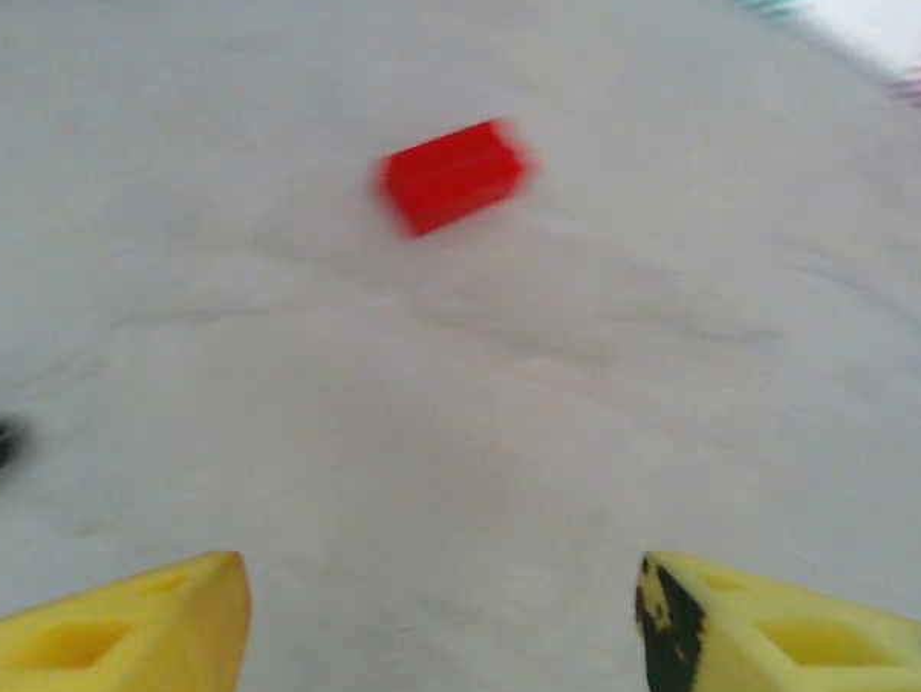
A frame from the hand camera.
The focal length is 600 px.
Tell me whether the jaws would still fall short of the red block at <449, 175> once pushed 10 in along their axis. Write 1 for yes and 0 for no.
0
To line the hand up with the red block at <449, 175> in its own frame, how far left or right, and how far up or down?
right: 0.2 in, up: 1.1 in
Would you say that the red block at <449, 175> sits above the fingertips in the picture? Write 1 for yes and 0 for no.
1
